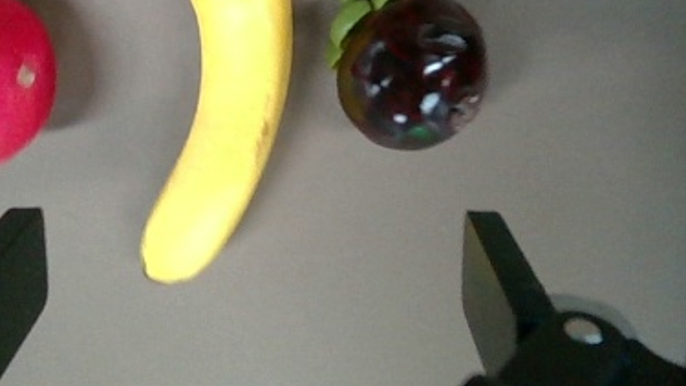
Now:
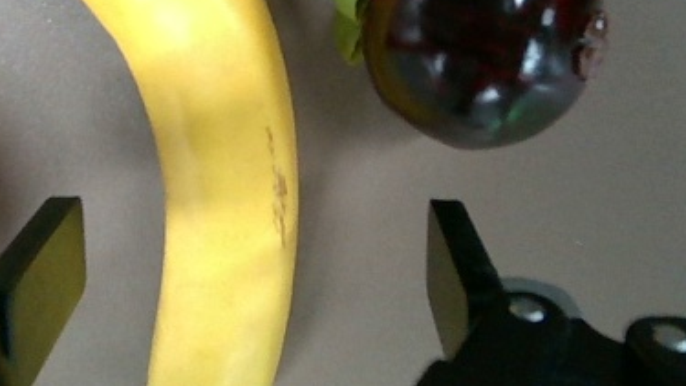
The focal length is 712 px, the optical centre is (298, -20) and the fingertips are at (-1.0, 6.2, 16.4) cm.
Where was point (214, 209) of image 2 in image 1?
[222, 130]
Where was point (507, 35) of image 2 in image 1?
[415, 89]
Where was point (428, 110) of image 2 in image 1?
[362, 115]
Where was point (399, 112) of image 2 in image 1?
[346, 110]
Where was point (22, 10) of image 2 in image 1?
out of view
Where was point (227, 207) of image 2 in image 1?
[230, 132]
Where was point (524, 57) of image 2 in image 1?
[420, 104]
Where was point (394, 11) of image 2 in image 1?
[360, 53]
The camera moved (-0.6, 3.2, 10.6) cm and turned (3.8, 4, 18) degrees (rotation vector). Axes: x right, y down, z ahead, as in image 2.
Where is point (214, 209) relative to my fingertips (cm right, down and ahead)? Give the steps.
Same point in image 1: (222, 130)
Lens distortion: small, but the shift is too small to rely on once the turn is undone
Depth by eye ~ 17.6 cm
Right of the camera = (x - centre x) * depth / focal length = (214 - 298) * 17.6 / 712 = -2.1 cm
Down from the camera = (y - centre y) * depth / focal length = (209 - (-20)) * 17.6 / 712 = 5.7 cm
From the fingertips = (right, down, depth) - fingertips = (-2.1, 5.7, 17.6) - (-1.0, 6.2, 16.4) = (-1.1, -0.5, 1.2) cm
Would closing now pinch that exact spot? maybe
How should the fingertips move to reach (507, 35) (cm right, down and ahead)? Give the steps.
Same point in image 1: (415, 89)
Lens distortion: small
Corrected for the turn = (415, 89) rotated by (-3.8, -4, -18) degrees = (401, 102)
Parallax in x = 401 - 507 = -106 px
Pixels from centre = 401 - 298 = 103 px
Depth = (focal length * move right - pixels from centre * move ahead) / parallax = (712 * (-0.6) - 103 * 10.6) / (-106) = (-427.2 - 1091.8) / (-106) = -1519 / (-106) = 14.3 cm
Right of the camera = (x - centre x) * depth / focal length = (507 - 298) * 14.3 / 712 = 4.2 cm
Down from the camera = (y - centre y) * depth / focal length = (35 - (-20)) * 14.3 / 712 = 1.1 cm
From the fingertips = (right, down, depth) - fingertips = (4.2, 1.1, 14.3) - (-1.0, 6.2, 16.4) = (5.2, -5.1, -2.1) cm
Would closing now pinch that exact spot? no
